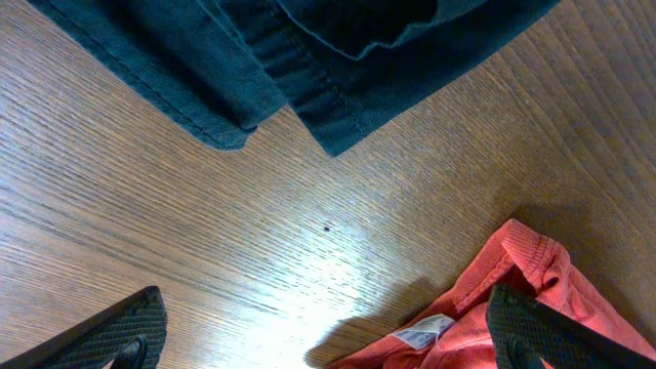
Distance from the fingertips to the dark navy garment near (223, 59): seventy-three millimetres.
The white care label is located one hundred twenty-eight millimetres from the end effector's fingertips.
